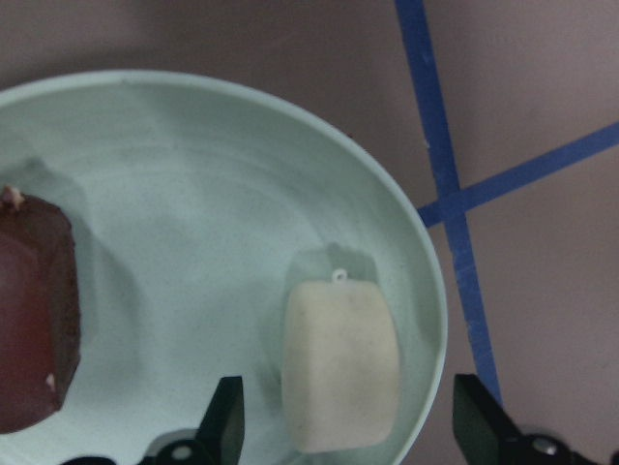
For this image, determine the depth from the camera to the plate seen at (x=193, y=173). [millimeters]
147mm
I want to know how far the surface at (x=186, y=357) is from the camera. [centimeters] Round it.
17cm
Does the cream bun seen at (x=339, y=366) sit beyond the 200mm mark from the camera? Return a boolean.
False
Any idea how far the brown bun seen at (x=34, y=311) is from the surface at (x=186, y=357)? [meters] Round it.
0.06m
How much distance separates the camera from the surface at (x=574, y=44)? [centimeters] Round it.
17cm
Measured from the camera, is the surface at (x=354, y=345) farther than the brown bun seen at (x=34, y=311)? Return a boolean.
True
